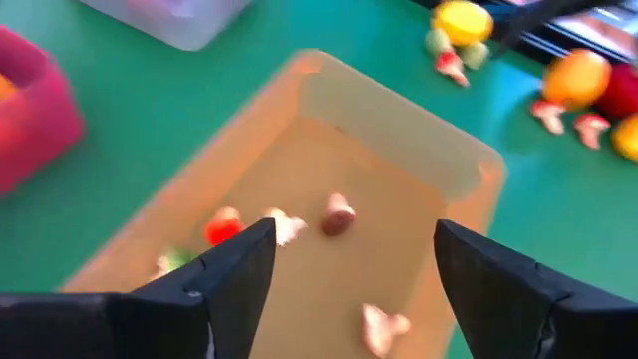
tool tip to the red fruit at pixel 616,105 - 43.1 centimetres
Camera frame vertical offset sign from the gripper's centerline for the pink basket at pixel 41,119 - Up
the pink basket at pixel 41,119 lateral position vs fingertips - Left: 21.1 centimetres
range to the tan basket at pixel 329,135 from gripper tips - 21.4 centimetres
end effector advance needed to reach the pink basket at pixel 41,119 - 13.3 centimetres
